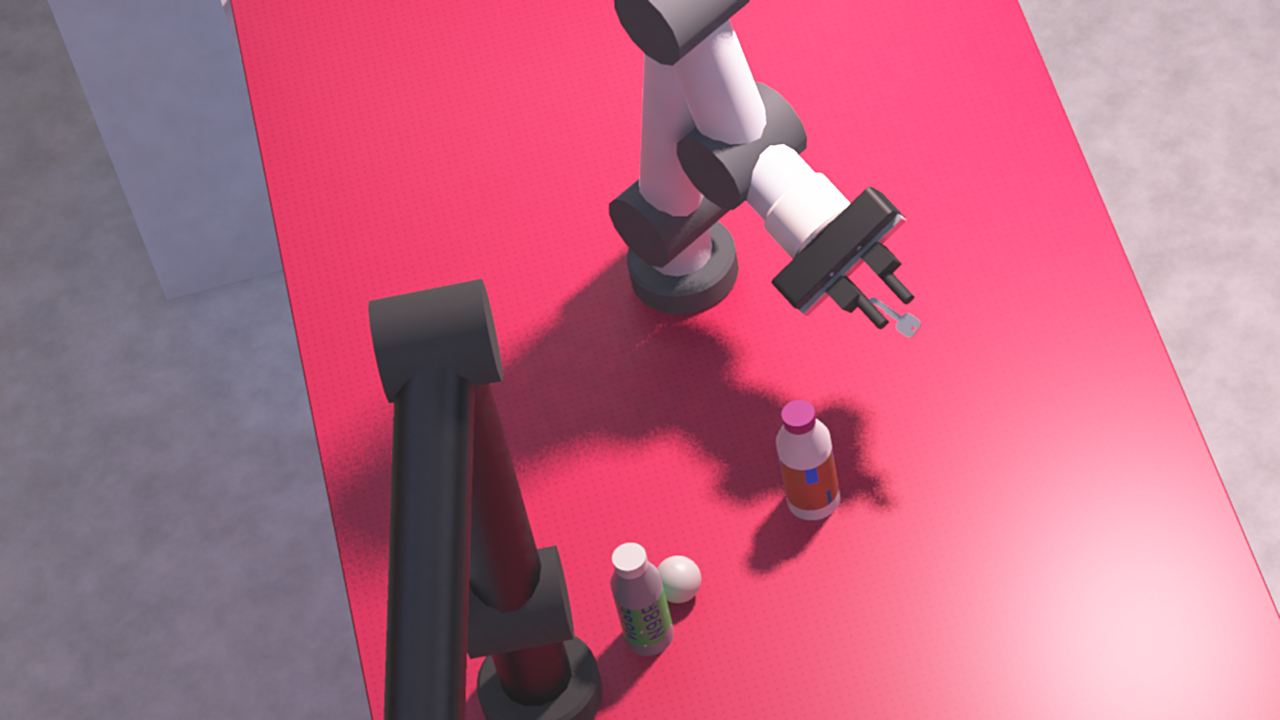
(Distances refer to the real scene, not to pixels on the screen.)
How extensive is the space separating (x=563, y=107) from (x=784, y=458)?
1.990ft

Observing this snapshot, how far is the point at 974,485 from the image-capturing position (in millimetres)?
3103

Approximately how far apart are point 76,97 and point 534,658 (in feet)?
6.712

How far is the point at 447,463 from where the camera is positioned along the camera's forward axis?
8.585ft

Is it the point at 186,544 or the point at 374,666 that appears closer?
the point at 374,666

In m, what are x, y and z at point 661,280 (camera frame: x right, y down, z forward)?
(0.021, -0.078, 3.273)

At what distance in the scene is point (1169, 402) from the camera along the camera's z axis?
10.271 ft

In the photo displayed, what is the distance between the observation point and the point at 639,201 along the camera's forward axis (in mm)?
3197

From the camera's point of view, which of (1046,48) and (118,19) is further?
(1046,48)

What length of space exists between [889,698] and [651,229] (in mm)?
526

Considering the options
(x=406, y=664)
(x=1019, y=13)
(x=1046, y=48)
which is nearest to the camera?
(x=406, y=664)

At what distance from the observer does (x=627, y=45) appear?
11.599 ft

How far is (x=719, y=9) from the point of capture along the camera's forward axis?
2.923m

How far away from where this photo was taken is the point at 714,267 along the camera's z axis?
3274mm

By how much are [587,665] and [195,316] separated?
1.575m

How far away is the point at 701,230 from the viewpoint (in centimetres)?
322.9

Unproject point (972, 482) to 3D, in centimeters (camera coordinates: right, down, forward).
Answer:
(30.8, 11.4, 310.6)
